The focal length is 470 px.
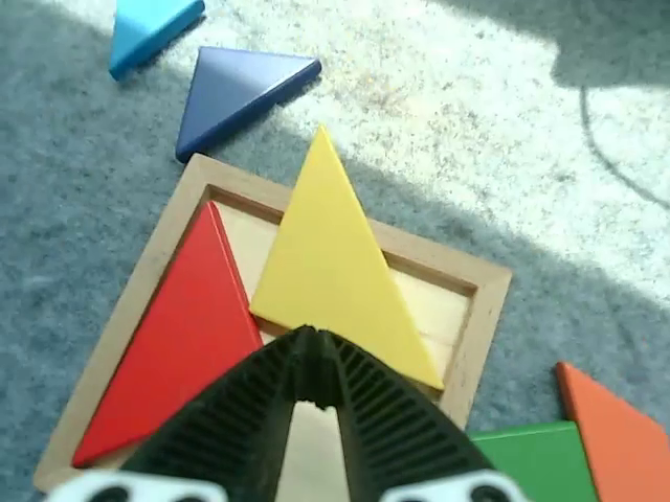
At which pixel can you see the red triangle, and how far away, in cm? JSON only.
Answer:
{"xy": [173, 357], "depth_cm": 15.6}

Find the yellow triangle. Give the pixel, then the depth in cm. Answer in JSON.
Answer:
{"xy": [330, 263], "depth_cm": 15.8}

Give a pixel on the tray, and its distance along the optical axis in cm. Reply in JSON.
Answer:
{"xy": [476, 335], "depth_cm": 15.7}

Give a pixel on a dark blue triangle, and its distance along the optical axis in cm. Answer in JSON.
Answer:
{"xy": [236, 94], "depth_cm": 17.9}

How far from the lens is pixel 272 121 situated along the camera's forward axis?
18.9cm

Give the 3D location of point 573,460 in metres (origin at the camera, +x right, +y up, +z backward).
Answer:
(0.069, -0.064, -0.145)

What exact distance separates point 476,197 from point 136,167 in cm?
13.1

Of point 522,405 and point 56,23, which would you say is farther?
point 56,23

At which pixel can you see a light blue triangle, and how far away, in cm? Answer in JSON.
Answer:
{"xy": [148, 25], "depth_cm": 18.7}

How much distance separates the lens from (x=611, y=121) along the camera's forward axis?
0.186m

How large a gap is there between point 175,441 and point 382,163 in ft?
0.418

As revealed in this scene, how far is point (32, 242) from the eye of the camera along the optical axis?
176mm

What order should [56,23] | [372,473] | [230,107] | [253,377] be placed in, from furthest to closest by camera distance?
[56,23] > [230,107] > [253,377] > [372,473]

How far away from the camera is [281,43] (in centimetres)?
19.8

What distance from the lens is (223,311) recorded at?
16.0cm

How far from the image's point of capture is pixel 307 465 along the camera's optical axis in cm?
14.8

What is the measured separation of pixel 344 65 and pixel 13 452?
18.6cm

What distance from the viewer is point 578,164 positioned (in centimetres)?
18.1

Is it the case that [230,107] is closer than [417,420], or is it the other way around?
[417,420]

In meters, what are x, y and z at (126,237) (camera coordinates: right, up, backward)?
(-0.082, 0.005, -0.176)

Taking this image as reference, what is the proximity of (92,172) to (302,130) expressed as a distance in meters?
0.082

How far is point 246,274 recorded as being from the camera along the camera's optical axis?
0.168 m
